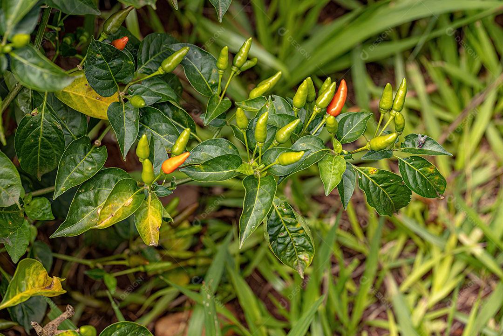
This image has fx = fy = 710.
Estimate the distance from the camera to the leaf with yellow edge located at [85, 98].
As far as I can tell, the leaf with yellow edge located at [85, 98] is 434 mm from the camera.
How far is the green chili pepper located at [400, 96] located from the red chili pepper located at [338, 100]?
In the real scene, the green chili pepper located at [400, 96] and the red chili pepper located at [338, 100] are separated by 39 mm, point to point.
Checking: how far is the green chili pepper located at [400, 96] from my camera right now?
The green chili pepper located at [400, 96] is at a depth of 414 mm.
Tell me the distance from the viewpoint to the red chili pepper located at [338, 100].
The red chili pepper located at [338, 100] appears at a camera distance of 431 mm.
